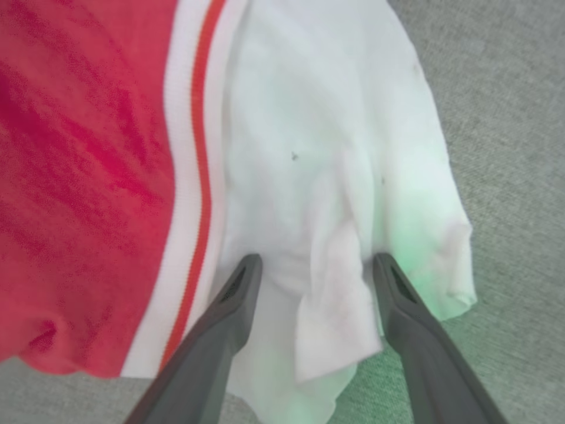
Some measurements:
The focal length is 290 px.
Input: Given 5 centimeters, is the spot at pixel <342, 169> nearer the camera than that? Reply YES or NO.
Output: NO
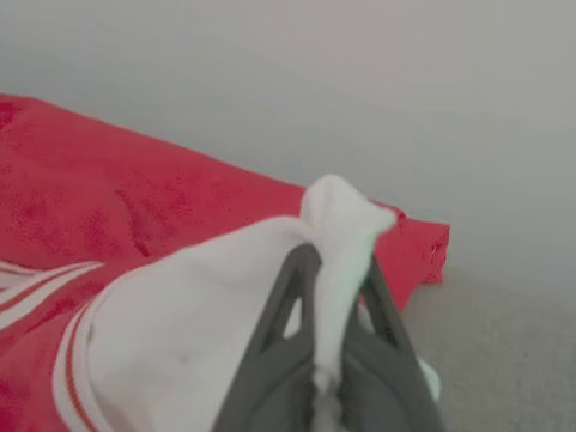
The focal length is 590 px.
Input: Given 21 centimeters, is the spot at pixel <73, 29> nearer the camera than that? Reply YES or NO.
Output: NO
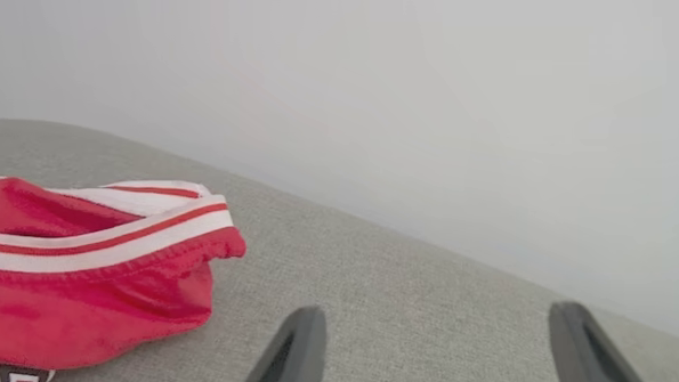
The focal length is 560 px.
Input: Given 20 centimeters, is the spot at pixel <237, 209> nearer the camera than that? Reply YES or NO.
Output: NO
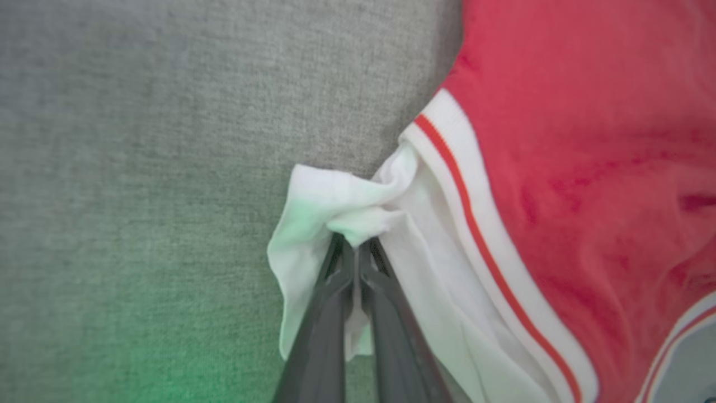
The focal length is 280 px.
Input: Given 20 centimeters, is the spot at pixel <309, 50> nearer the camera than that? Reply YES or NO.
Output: YES
